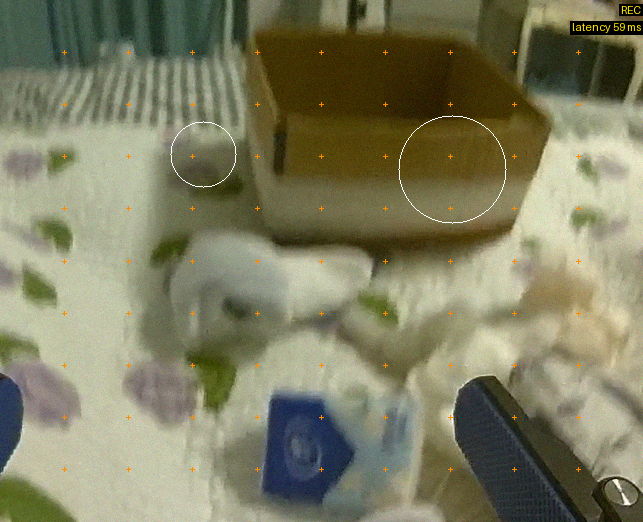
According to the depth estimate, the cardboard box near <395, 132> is 32 centimeters from the camera.
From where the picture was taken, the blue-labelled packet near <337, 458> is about 23 centimeters away.
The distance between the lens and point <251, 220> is 41 centimeters.
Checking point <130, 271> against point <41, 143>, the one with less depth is point <130, 271>.
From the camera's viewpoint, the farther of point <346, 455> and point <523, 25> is point <523, 25>.
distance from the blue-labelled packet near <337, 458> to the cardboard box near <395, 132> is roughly 20 centimeters
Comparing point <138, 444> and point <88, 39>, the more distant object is point <88, 39>.
